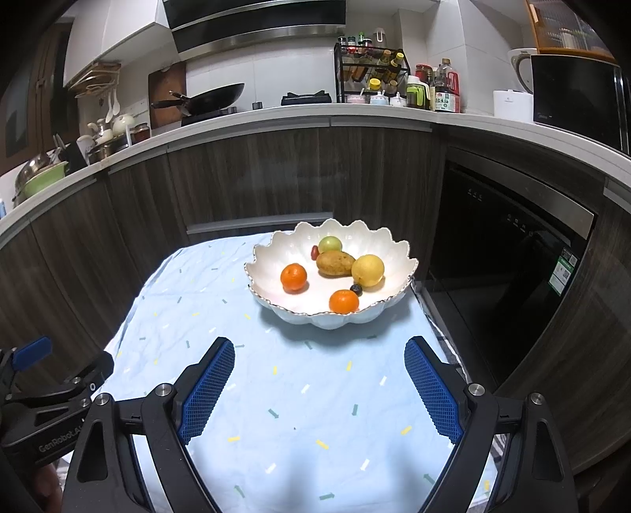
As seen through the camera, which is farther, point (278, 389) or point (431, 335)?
point (431, 335)

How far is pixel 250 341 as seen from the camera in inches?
13.61

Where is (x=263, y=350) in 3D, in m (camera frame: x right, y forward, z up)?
(-0.080, 0.331, -0.113)

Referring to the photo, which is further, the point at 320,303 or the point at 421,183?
the point at 421,183

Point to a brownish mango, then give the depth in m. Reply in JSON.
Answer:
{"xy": [335, 263], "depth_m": 0.438}

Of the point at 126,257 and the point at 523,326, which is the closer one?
the point at 523,326

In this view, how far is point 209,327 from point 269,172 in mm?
591

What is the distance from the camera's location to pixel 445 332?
84.7 centimetres

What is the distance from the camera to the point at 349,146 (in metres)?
0.726

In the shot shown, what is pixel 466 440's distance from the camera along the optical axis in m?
0.047

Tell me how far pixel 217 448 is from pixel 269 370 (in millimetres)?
130

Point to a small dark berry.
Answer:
[357, 289]

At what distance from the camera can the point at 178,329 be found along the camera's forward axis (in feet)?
1.183

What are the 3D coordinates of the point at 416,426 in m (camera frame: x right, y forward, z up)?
(0.110, 0.218, -0.174)

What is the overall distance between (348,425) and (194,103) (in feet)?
3.796

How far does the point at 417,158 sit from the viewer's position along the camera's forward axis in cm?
74.6

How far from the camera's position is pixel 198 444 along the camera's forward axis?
0.204 metres

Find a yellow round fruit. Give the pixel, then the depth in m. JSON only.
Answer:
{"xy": [367, 269], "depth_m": 0.395}

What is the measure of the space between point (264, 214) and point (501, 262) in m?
0.789

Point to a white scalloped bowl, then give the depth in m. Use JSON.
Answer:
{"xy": [398, 253], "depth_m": 0.427}

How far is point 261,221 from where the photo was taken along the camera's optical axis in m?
0.870
